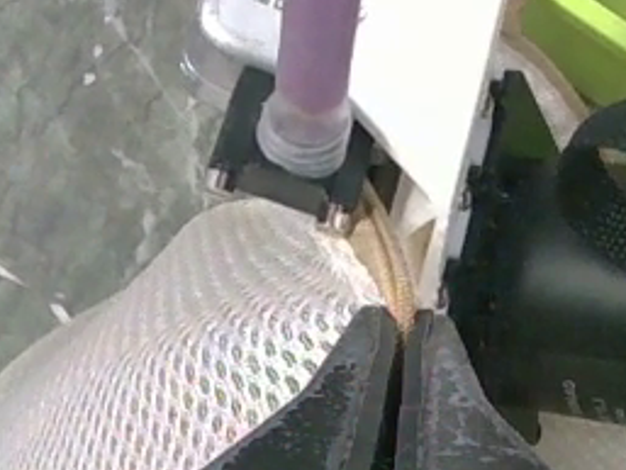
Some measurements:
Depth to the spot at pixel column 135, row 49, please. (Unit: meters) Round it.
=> 0.38 metres
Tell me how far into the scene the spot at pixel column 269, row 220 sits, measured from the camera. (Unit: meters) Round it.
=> 0.18 metres
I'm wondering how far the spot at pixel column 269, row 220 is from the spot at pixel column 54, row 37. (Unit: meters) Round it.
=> 0.23 metres
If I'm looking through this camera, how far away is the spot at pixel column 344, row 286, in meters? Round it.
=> 0.16 metres
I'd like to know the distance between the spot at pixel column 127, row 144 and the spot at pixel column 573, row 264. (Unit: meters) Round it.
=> 0.21 metres
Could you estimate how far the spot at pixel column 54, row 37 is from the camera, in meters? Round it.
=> 0.38 metres
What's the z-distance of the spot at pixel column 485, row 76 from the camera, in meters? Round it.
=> 0.16 metres
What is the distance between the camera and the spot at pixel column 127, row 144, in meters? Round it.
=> 0.37 metres
